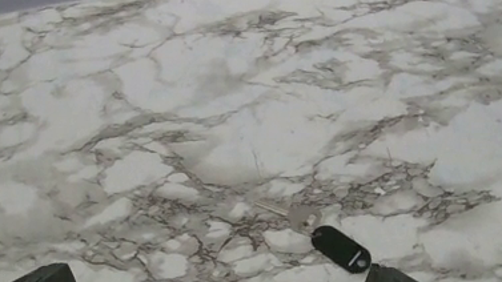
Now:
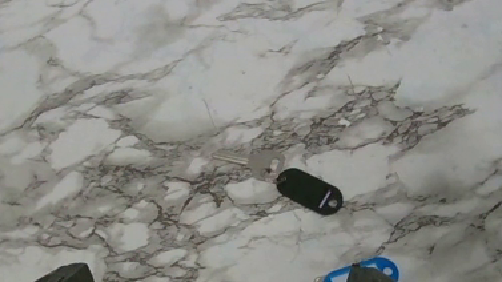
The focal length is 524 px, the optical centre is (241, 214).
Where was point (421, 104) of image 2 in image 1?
[452, 185]
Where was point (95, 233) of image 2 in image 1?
[137, 257]
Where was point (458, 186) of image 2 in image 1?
[479, 265]
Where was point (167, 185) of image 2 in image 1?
[209, 223]
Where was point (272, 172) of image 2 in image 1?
[308, 226]
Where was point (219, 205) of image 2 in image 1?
[255, 249]
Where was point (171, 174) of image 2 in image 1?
[214, 214]
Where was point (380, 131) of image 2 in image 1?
[411, 203]
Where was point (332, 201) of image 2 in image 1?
[361, 261]
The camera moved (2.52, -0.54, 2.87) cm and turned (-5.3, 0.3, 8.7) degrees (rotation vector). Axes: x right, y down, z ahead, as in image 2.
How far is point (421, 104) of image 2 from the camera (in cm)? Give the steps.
In image 1: (452, 185)
Lens distortion: small
Without the rotation = (452, 185) rotated by (5.3, -0.3, -8.7) degrees = (441, 104)
Parallax in x = 441 − 421 = 20 px
Pixels from centre = 441 − 241 = 200 px
Depth = (focal length × move right − pixels from centre × move ahead) ÷ parallax = (524 × 2.52 − 200 × 2.87) ÷ 20 = (1320.48 − 574) ÷ 20 = 746.48 ÷ 20 = 37.3 cm
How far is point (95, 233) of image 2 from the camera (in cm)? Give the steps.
In image 1: (137, 257)
Lens distortion: small
Without the rotation = (137, 257) rotated by (5.3, -0.3, -8.7) degrees = (139, 224)
Parallax in x = 139 − 95 = 44 px
Pixels from centre = 139 − 241 = -102 px
Depth = (focal length × move right − pixels from centre × move ahead) ÷ parallax = (524 × 2.52 − (-102) × 2.87) ÷ 44 = (1320.48 − (-292.74)) ÷ 44 = 1613.22 ÷ 44 = 36.7 cm
